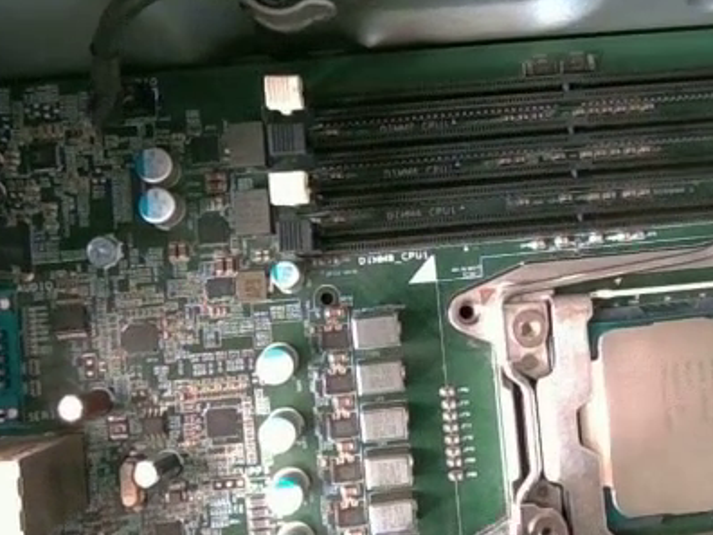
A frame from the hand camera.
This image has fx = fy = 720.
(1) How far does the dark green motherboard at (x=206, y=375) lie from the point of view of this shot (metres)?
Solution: Approximately 0.168m.
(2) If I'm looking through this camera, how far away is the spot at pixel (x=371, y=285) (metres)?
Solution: Around 0.166m.
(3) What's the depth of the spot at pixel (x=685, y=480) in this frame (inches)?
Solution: 6.0in from the camera.
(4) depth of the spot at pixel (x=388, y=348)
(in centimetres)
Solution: The camera is 16.2cm from the spot at pixel (x=388, y=348).
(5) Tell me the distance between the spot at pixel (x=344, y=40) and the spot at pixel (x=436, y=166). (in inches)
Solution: About 1.4in, straight-line.
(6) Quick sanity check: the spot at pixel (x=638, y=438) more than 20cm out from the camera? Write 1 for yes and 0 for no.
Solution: 0
